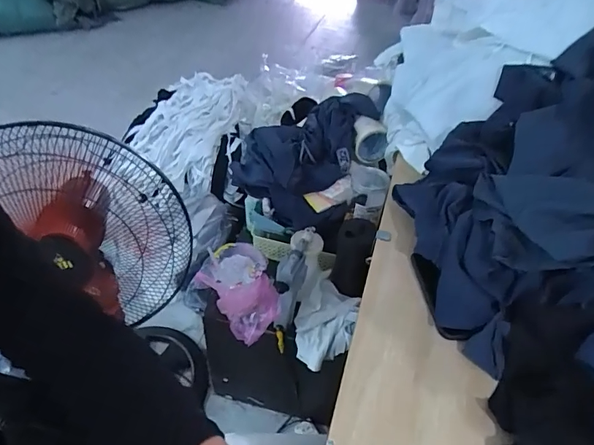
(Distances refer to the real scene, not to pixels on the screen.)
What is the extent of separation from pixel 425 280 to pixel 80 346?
49.0cm

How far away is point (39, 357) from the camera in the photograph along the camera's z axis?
0.344 m

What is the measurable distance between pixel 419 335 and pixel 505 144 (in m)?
0.336

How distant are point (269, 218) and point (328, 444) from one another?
0.661 metres

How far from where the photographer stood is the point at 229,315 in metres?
0.988

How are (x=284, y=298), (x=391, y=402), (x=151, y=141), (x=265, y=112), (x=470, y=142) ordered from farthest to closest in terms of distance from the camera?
(x=151, y=141) > (x=265, y=112) > (x=284, y=298) > (x=470, y=142) > (x=391, y=402)

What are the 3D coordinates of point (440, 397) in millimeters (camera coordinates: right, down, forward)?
(177, 217, 527)

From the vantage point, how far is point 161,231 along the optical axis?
82.9 cm

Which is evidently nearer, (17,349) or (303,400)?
(17,349)

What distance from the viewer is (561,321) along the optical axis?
0.523 metres

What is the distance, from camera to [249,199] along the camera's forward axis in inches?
45.04

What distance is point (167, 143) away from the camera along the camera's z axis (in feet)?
4.687

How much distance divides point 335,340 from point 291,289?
161 mm

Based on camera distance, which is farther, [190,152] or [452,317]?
[190,152]

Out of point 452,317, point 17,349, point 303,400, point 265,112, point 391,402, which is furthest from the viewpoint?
point 265,112

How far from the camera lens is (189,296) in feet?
4.692

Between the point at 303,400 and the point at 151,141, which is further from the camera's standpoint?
the point at 151,141

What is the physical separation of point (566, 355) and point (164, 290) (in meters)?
0.712

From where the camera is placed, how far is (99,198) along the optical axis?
79.8cm

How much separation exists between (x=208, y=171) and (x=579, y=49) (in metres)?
1.007

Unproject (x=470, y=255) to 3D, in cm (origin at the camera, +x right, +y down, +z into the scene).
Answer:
(24.2, 4.6, 59.9)

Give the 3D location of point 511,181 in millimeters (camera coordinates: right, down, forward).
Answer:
(305, -59, 612)

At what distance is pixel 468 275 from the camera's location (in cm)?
59.6
